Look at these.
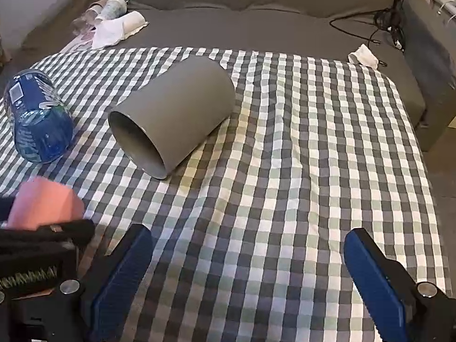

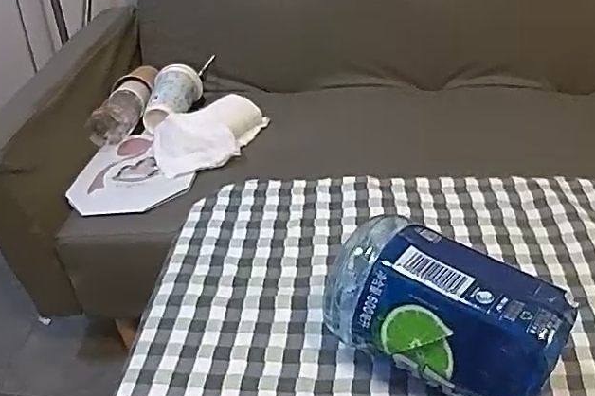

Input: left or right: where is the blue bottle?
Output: right
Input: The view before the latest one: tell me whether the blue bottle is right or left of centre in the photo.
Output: left
